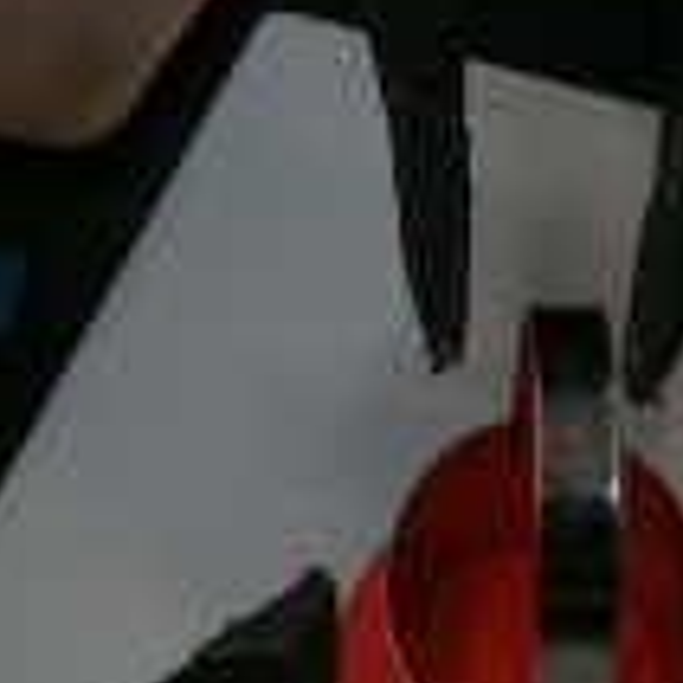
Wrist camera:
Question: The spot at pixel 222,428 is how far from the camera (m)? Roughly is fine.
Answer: approximately 0.24 m

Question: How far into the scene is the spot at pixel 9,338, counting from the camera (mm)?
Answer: approximately 258 mm

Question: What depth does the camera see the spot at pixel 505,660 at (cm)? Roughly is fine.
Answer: approximately 17 cm

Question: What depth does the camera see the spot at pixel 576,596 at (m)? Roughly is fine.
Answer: approximately 0.13 m

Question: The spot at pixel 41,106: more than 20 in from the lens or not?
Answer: no

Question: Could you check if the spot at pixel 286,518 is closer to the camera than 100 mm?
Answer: no

